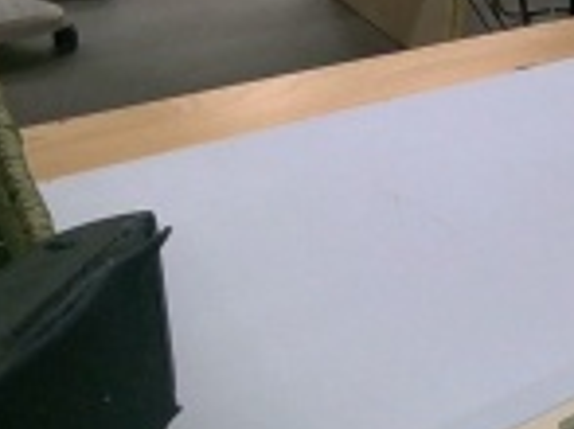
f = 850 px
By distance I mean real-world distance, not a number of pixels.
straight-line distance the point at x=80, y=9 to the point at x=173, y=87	47 centimeters
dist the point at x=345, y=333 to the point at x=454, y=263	7 centimeters
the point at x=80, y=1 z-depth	221 centimeters
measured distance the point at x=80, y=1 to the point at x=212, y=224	191 centimeters
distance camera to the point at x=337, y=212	44 centimeters
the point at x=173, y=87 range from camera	184 centimeters
